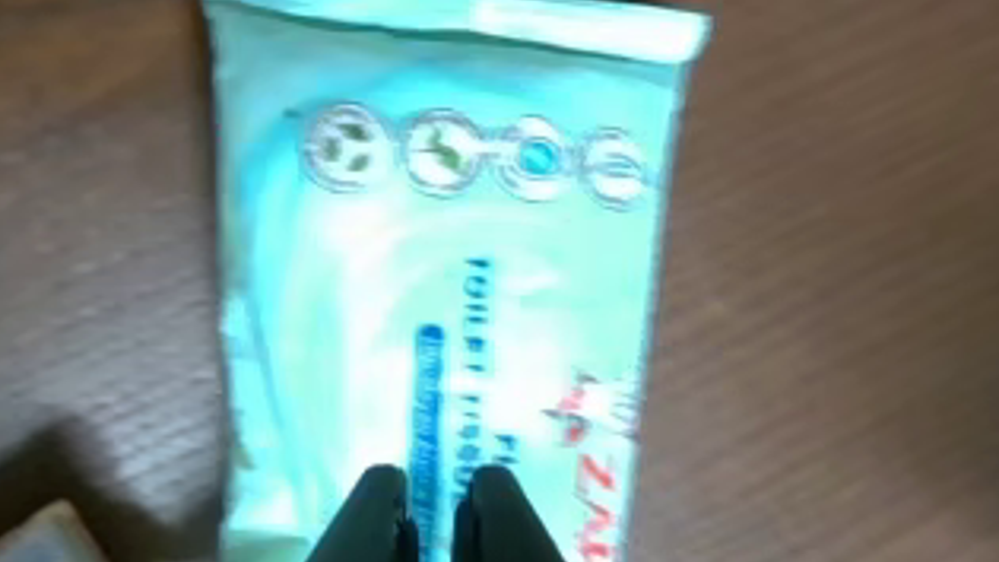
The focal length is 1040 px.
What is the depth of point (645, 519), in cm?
20.7
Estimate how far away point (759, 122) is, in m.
0.204
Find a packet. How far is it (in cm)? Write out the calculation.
Position in the image: (451, 112)
Edges: (222, 337), (646, 361)
Size in the image = √((646 - 222)² + (361 - 337)²) = 425 px
Real size ≈ 6.9 cm
Depth = focal length × real size / size in the image = 1040 × 6.9 / 425 = 16.9 cm
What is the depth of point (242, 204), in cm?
16.0
